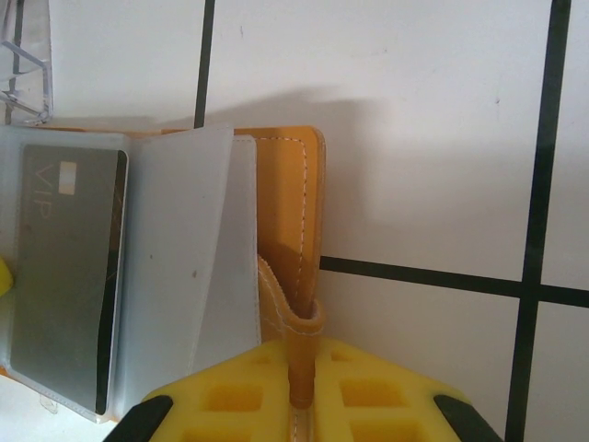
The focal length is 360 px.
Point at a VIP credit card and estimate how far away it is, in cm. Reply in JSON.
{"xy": [72, 195], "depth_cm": 12.6}
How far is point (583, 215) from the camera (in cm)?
8.3
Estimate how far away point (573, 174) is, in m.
0.083
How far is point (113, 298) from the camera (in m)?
0.120
